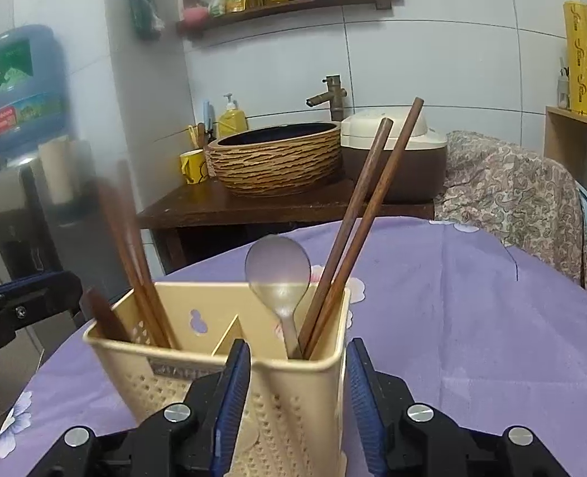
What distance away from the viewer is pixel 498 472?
5.6cm

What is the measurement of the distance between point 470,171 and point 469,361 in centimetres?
55.1

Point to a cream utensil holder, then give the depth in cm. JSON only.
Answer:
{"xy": [285, 415], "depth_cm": 14.4}

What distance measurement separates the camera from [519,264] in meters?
0.414

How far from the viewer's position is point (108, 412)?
28.7cm

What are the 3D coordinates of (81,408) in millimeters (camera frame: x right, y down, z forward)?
(-236, 183, 291)

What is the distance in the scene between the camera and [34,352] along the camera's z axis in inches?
37.30

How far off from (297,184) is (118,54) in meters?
0.654

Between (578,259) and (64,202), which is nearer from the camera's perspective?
(578,259)

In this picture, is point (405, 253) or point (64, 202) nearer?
point (405, 253)

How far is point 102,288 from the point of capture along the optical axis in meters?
0.970

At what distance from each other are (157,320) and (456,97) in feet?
3.671

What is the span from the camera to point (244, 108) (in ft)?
3.807

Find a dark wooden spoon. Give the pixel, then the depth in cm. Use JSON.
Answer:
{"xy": [102, 314], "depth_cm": 17.3}

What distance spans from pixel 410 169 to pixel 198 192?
638 mm

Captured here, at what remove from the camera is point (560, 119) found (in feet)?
2.846

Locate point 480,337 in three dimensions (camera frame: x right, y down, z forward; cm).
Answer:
(20.0, 10.3, 31.8)

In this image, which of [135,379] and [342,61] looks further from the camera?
[342,61]

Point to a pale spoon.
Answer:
[275, 263]

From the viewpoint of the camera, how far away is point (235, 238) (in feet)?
4.024
